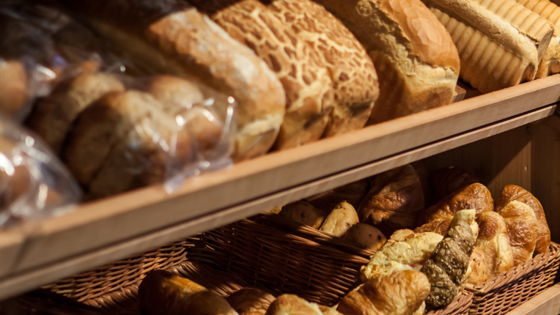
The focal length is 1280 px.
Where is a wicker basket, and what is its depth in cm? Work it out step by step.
Pixel: (286, 258)
Endpoints: (197, 241), (358, 274)
Span in pixels = √((358 − 197)² + (274 − 241)²) = 164 px
True span ≈ 21.5 cm
Distance = focal length × true span / span in pixels = 1280 × 21.5 / 164 = 167.8 cm
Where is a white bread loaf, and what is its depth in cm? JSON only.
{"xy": [389, 36], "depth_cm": 157.4}
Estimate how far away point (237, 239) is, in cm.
172.6
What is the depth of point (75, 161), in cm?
124.6
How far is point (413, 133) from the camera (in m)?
1.522
